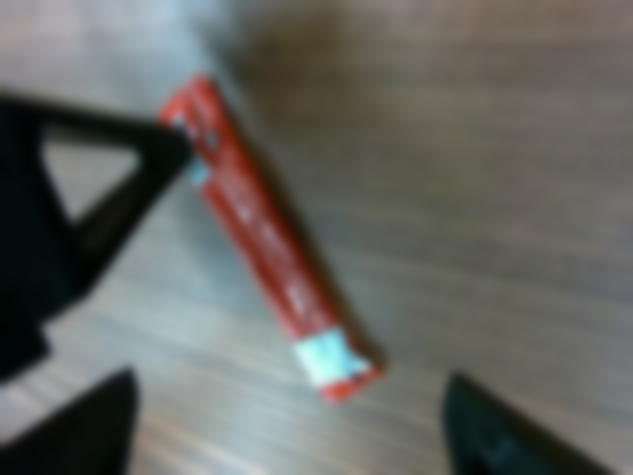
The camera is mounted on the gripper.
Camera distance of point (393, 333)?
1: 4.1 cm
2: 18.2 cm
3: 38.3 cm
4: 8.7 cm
2

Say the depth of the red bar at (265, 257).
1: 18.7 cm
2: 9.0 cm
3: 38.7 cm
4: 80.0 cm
1

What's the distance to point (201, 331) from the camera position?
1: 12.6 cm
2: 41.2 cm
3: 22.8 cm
3

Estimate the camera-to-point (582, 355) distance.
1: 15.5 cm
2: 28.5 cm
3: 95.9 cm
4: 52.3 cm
1

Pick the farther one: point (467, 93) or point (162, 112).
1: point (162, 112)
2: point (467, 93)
1

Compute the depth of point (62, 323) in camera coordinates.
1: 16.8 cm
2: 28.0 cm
2

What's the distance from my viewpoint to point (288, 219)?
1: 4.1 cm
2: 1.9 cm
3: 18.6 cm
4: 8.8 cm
3

